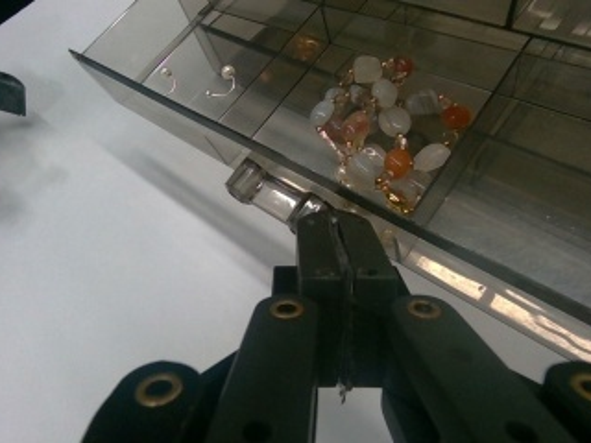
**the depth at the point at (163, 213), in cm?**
19.4

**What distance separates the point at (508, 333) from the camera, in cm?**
11.6

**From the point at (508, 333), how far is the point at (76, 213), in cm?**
20.3

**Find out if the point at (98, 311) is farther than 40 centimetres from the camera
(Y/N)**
N

